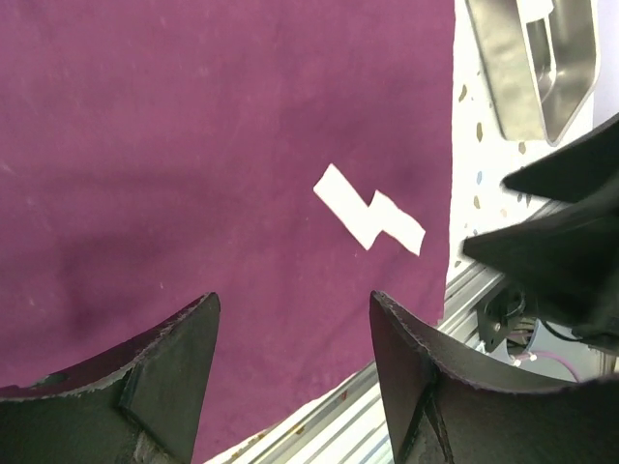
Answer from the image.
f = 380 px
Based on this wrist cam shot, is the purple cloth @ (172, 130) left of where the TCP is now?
Yes
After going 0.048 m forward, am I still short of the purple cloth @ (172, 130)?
Yes
